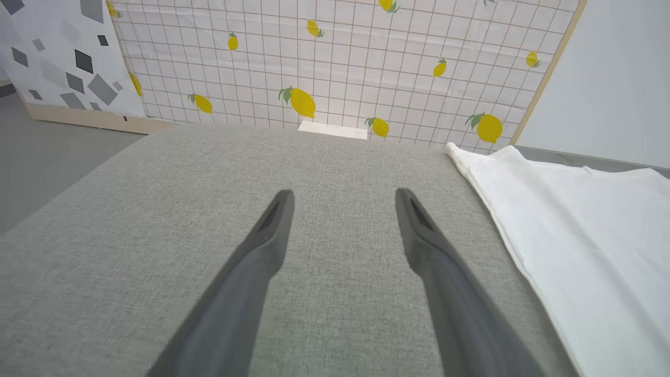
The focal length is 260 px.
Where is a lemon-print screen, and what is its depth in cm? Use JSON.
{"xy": [340, 52], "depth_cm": 71.9}
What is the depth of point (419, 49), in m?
0.69
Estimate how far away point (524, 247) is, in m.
0.19
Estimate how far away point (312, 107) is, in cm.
82.6
